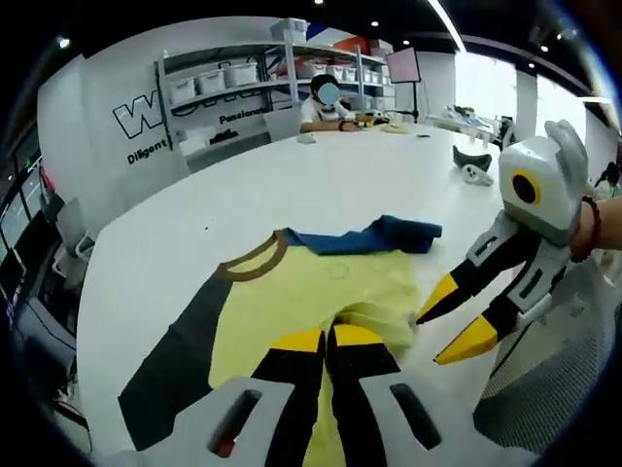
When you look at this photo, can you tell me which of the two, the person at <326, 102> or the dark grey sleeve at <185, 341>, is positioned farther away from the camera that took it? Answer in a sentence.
The person is further away.
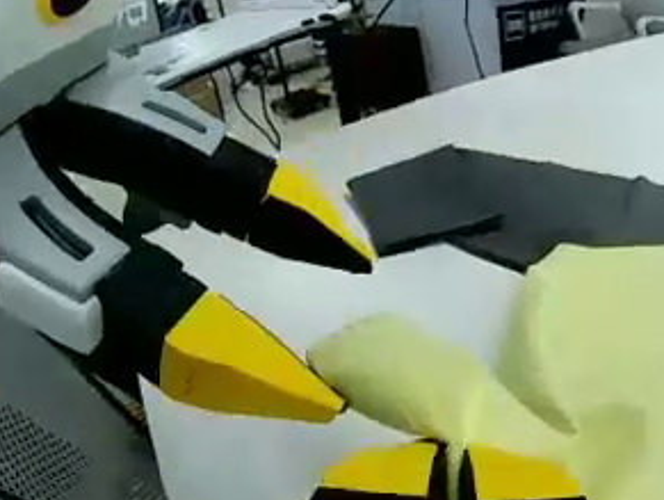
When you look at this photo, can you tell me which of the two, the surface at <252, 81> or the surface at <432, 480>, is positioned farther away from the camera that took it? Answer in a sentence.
The surface at <252, 81> is further away.
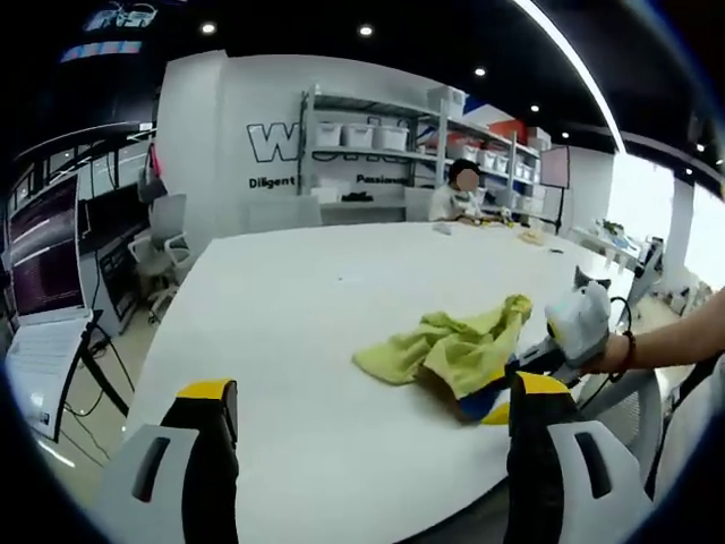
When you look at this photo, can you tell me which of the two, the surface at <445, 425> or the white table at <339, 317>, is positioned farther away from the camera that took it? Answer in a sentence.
The white table at <339, 317> is further away.
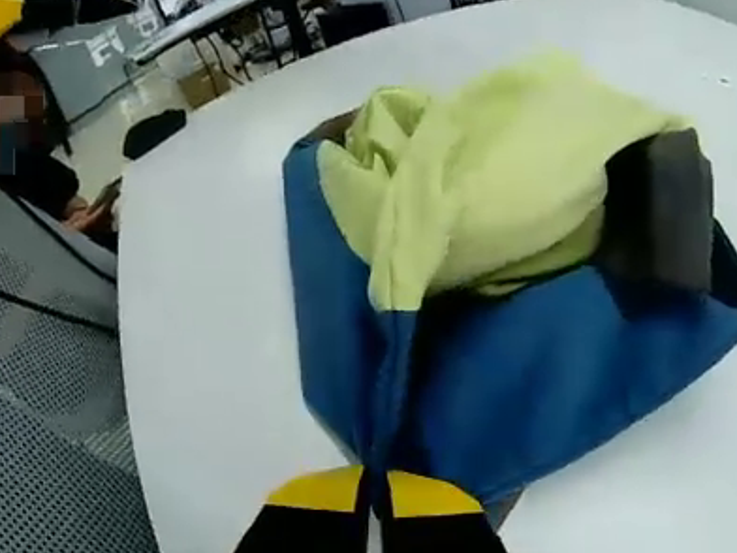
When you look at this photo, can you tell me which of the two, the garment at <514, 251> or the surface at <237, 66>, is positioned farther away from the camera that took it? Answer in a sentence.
The surface at <237, 66> is further away.
